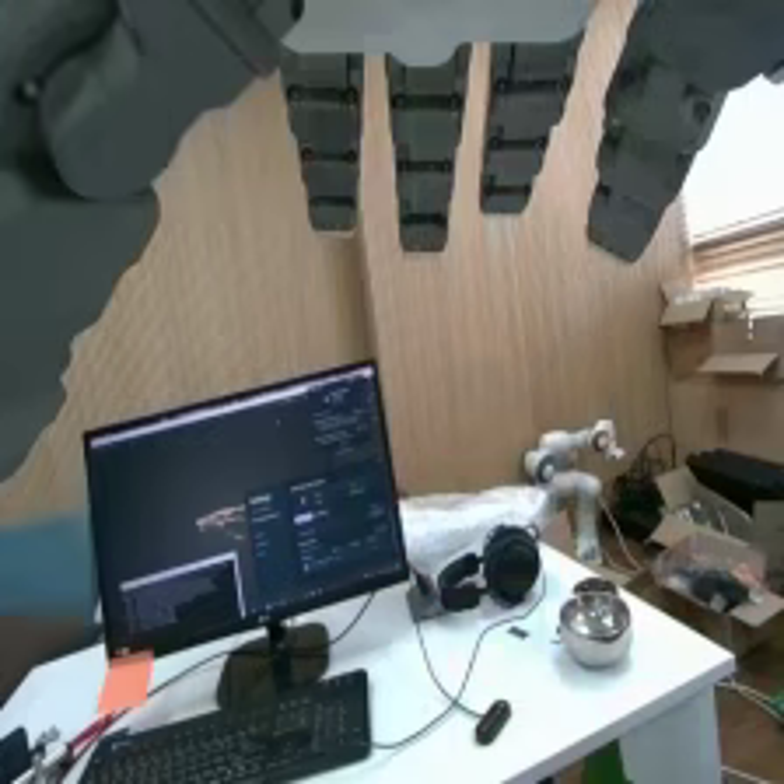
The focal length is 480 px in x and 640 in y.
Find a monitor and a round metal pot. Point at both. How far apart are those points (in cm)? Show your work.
Monitor: pixel (246, 509), depth: about 87.4 cm
Round metal pot: pixel (596, 624), depth: about 74.7 cm
Gap across the image: about 59.8 cm
Depth gap = 87.4 - 74.7 = 12.7 cm
Distance = sqrt(gap across the image^2 + depth gap^2) = sqrt(59.8^2 + 12.7^2) = 61.1 cm
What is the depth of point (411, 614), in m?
0.970
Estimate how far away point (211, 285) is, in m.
2.413
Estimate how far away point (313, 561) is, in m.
0.882
